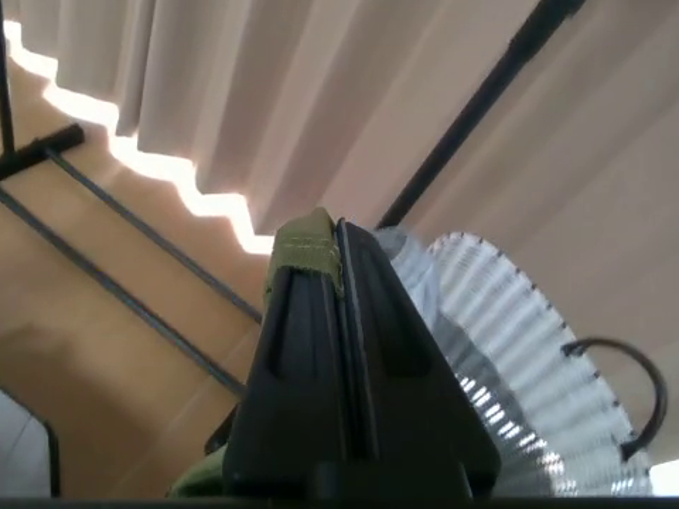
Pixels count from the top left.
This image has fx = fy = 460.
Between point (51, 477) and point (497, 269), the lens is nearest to point (51, 477).
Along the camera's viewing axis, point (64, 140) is 97.3 cm out.
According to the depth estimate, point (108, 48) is 94.0 cm from the camera.
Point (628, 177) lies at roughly 77.1 cm from the camera.
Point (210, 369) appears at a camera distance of 82.4 cm.
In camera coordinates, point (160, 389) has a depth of 77.2 cm.
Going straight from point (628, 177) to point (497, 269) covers 26.4 cm.
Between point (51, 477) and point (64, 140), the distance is 75.9 cm.
